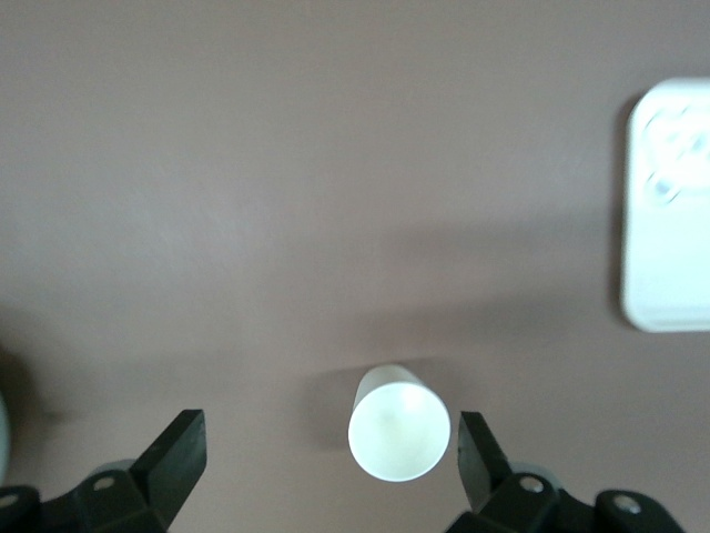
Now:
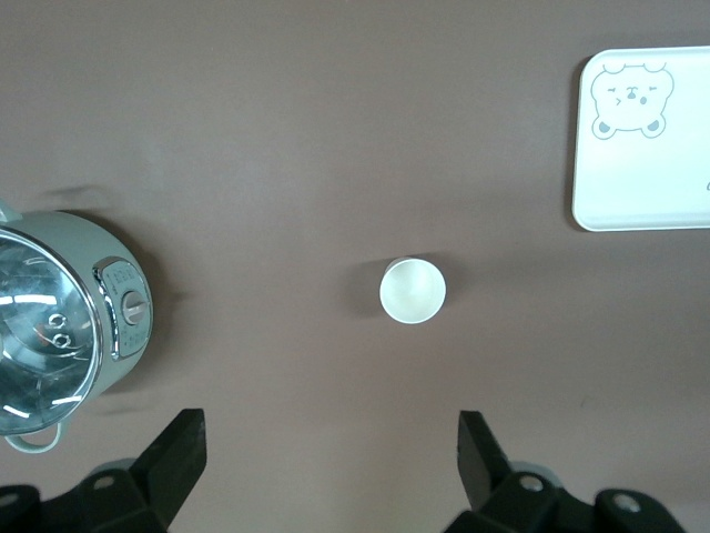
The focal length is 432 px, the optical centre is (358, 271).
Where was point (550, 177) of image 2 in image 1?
[591, 253]
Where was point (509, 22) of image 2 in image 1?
[531, 44]
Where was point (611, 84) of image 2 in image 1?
[671, 130]
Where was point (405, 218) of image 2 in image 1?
[388, 308]
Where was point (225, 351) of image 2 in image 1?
hidden
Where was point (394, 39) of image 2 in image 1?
[372, 62]
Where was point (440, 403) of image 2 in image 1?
out of view
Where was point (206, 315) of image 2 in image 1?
[96, 446]
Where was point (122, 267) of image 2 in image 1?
out of view
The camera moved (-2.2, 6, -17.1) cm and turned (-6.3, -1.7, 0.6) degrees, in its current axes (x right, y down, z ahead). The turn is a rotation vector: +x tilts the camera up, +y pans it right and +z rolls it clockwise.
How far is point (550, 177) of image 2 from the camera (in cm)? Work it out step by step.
In image 1: (591, 253)
Lens distortion: small
With the camera's turn undone = (591, 253) rotated by (6.3, 1.7, -0.6) degrees = (610, 202)
Disparity in x = 610 - 550 = 60 px
Pixels from centre = 610 - 358 = 252 px
Depth = (focal length * move right - pixels from centre * move ahead) / disparity = (432 * (-2.2) - 252 * (-17.1)) / 60 = (-950.4 - (-4309.2)) / 60 = 3358.8 / 60 = 56.0 cm
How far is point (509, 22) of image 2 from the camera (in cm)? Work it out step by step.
In image 1: (531, 44)
Lens distortion: small
With the camera's turn undone = (531, 44) rotated by (6.3, 1.7, -0.6) degrees = (556, -26)
Disparity in y = -26 - 22 = -48 px
Pixels from centre = -26 - 271 = -297 px
Depth = (focal length * move down - pixels from centre * move ahead) / disparity = (432 * 6 - (-297) * (-17.1)) / (-48) = (2592 - 5078.7) / (-48) = -2486.7 / (-48) = 51.8 cm
